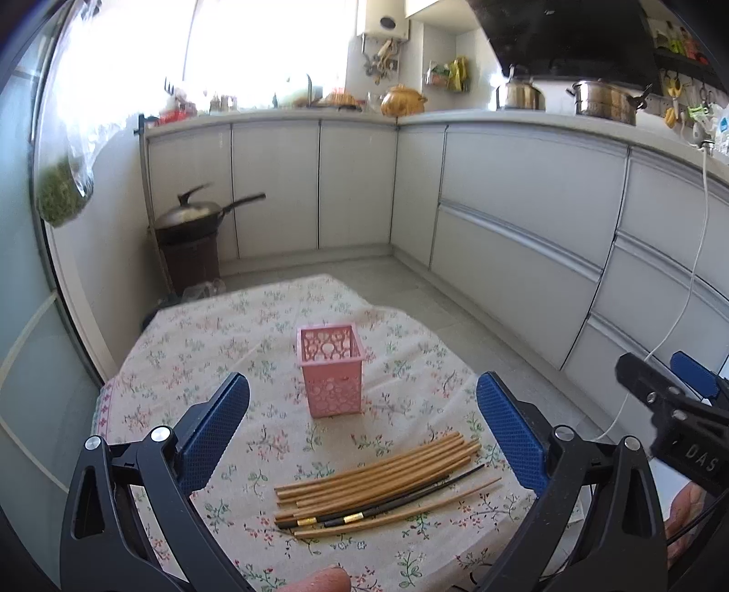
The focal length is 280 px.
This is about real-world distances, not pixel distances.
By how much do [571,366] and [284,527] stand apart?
0.79m

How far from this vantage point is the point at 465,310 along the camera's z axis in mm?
1121

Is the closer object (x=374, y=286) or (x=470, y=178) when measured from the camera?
(x=470, y=178)

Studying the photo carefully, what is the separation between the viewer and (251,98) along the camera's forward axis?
133.7cm

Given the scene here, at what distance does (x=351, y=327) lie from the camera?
14.39 inches

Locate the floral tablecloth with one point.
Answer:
(191,345)

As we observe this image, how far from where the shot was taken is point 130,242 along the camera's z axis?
737 mm

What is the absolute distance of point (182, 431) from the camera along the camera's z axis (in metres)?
0.07

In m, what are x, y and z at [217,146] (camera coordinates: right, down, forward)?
(-0.633, -0.651, 0.965)

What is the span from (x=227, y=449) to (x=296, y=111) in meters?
1.25

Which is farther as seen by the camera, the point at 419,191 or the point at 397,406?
the point at 419,191

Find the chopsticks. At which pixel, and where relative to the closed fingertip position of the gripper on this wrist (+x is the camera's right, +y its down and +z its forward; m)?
(377, 490), offset (0.015, 0.175, 0.123)

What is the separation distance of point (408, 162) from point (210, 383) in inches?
49.01

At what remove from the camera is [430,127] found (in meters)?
1.02

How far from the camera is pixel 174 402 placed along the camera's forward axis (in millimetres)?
331

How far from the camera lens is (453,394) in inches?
15.49

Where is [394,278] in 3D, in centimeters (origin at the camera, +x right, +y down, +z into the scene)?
(14.7, -9.3, 136.9)

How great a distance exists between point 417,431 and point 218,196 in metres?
1.21

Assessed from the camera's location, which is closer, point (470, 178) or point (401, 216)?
point (470, 178)
